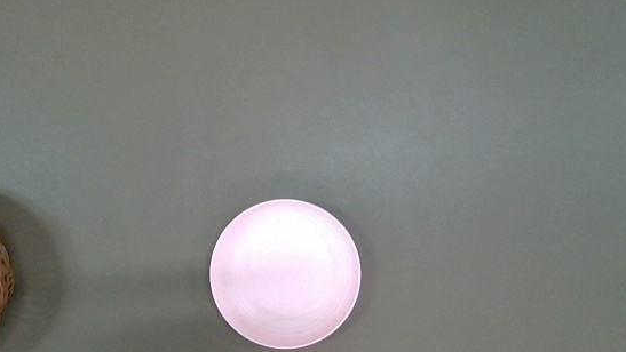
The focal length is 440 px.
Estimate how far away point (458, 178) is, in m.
0.59
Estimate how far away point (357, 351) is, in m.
0.60
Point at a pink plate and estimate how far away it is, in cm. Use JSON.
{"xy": [285, 273], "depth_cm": 59.0}
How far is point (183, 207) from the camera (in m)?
0.59
